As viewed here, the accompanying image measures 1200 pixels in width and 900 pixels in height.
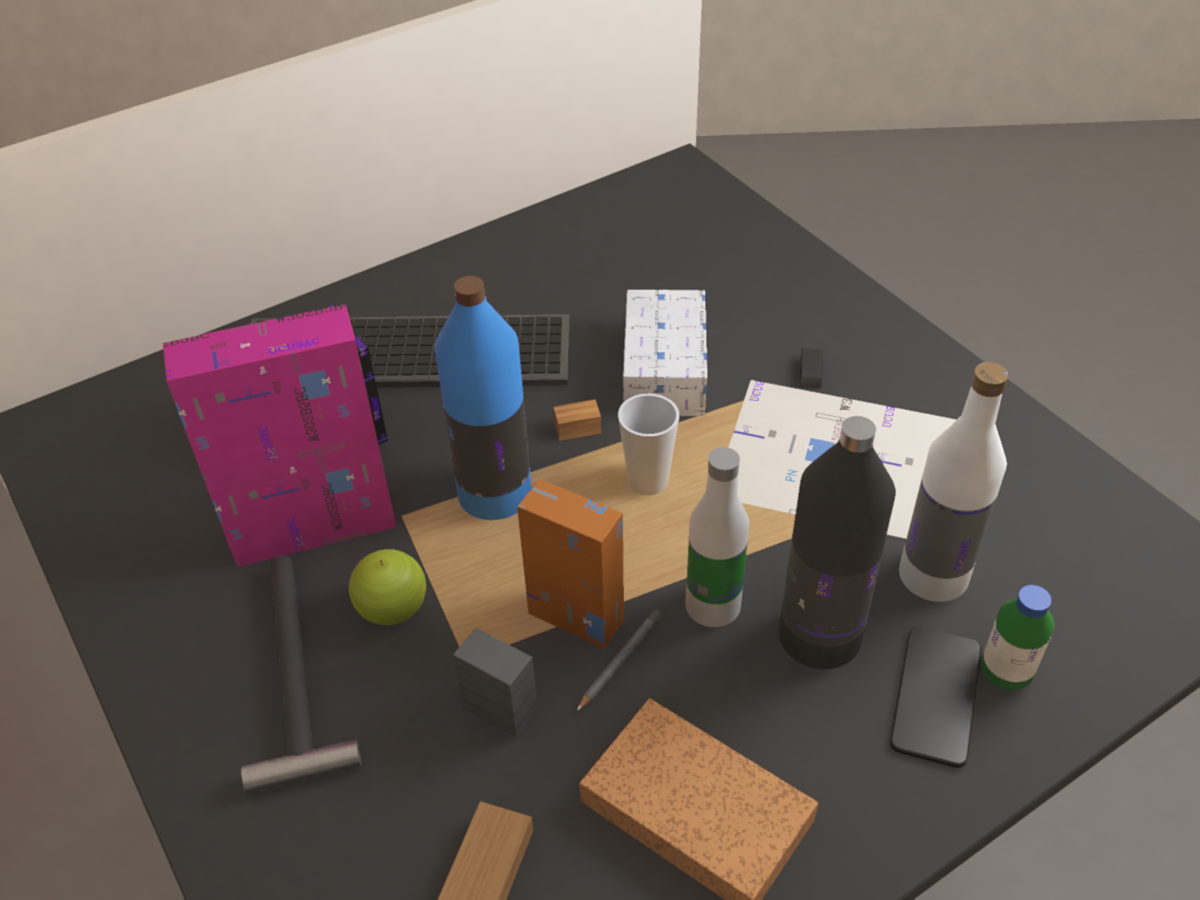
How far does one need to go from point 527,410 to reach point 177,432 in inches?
17.34

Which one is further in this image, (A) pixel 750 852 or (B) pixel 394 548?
(B) pixel 394 548

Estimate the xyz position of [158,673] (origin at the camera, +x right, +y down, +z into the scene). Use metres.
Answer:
(-0.464, 0.235, 1.269)

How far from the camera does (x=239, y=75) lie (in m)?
1.476

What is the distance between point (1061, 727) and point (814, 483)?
375 mm

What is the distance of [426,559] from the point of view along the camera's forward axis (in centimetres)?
136.8

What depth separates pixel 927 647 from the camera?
1261mm

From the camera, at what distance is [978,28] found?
347.5cm

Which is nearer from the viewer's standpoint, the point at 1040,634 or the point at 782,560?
the point at 1040,634

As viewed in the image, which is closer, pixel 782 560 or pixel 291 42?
pixel 782 560

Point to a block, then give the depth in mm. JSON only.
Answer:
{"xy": [577, 420], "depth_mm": 1477}

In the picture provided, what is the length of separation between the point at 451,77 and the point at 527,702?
2.880ft

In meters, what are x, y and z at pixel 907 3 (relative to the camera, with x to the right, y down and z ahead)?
(0.869, -1.262, 3.414)

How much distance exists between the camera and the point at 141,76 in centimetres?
350.3

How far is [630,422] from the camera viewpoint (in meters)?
1.402

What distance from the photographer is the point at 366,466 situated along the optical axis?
51.96 inches

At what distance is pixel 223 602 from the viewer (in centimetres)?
133.2

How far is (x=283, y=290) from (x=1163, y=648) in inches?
46.99
